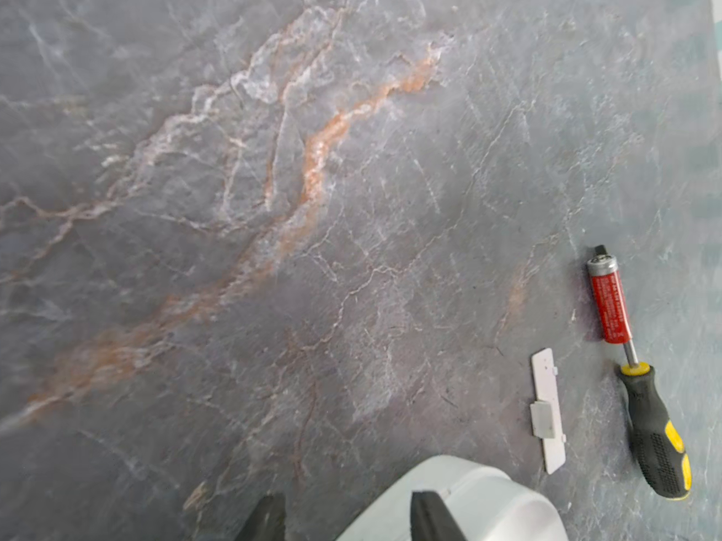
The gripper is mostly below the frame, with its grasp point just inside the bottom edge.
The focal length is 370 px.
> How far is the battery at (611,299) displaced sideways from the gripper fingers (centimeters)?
right 15.2 centimeters
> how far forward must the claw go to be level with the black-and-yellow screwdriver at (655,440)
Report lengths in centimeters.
10.4 centimeters
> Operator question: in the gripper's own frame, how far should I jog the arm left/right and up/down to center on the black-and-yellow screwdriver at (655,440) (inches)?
right 7.5 inches, down 3.2 inches
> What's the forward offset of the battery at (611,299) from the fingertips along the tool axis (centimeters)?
12.6 centimeters
